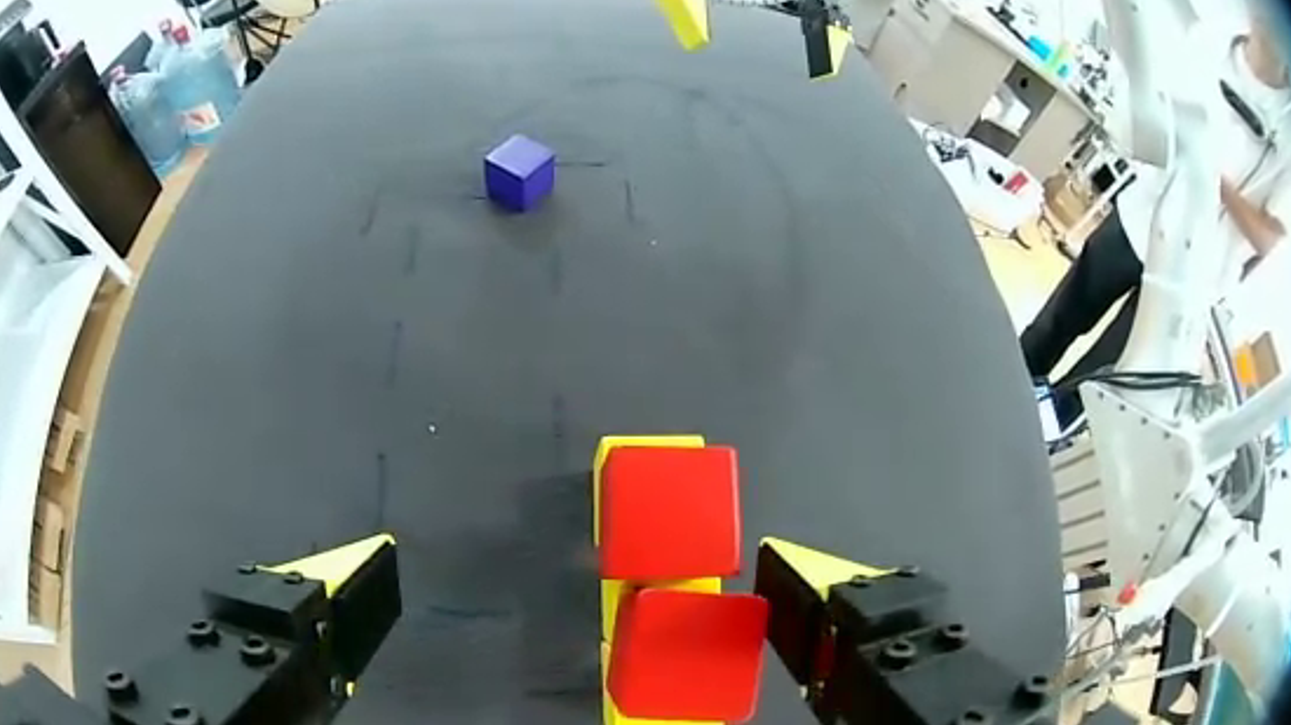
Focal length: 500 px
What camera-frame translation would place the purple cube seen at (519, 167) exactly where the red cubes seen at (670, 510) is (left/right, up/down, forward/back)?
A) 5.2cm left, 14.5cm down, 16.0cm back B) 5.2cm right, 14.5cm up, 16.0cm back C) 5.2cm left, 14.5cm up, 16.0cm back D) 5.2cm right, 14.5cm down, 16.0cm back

D

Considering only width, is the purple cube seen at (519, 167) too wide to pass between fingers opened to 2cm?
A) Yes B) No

A

